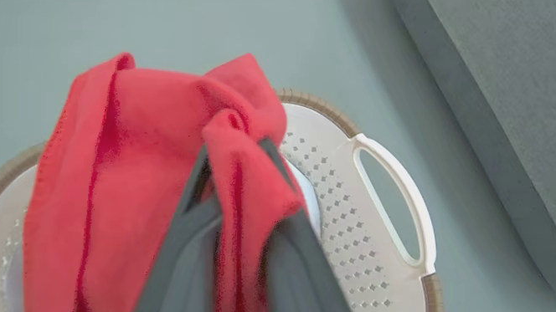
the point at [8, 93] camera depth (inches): 15.5
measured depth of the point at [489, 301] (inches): 20.0
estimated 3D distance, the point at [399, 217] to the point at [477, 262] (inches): 4.2
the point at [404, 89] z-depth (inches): 23.1
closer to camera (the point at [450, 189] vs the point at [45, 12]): point at [45, 12]
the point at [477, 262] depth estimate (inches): 20.5
